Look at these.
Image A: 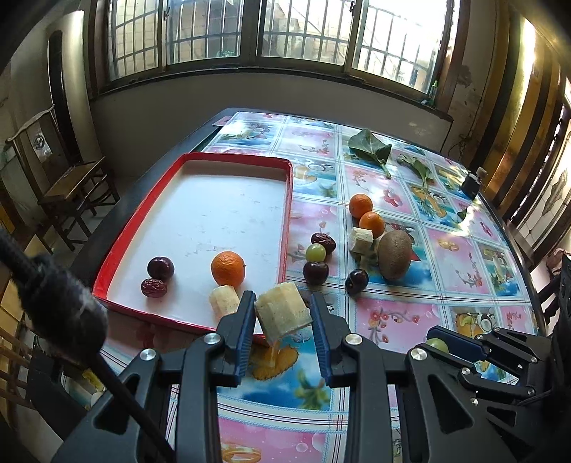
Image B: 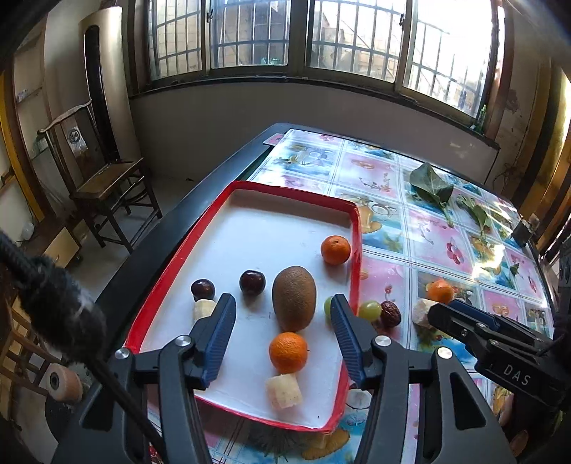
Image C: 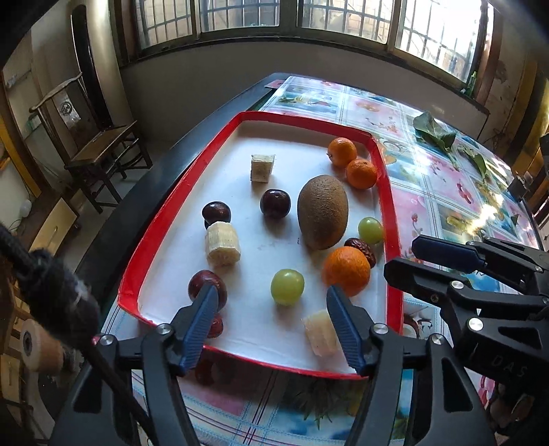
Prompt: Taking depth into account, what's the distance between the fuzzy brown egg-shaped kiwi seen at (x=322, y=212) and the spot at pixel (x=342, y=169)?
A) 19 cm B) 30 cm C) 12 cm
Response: C

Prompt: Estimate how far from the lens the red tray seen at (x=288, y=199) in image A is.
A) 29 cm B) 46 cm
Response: A

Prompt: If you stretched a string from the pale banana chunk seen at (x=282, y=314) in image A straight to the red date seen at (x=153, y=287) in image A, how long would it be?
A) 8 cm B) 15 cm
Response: B

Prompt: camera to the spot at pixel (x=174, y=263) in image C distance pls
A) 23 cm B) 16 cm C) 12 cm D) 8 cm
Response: B

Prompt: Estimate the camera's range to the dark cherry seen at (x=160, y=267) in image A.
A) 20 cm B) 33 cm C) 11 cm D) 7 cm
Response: A

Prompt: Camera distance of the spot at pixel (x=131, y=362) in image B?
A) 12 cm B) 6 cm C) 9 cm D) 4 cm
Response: B

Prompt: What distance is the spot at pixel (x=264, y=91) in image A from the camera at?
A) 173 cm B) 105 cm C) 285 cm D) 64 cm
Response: B

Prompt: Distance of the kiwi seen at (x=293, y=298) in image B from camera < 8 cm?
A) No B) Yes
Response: A

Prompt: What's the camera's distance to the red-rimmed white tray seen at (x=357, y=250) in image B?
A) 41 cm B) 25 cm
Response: B

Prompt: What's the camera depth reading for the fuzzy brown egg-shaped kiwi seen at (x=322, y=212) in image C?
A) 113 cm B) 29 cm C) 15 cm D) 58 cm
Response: C

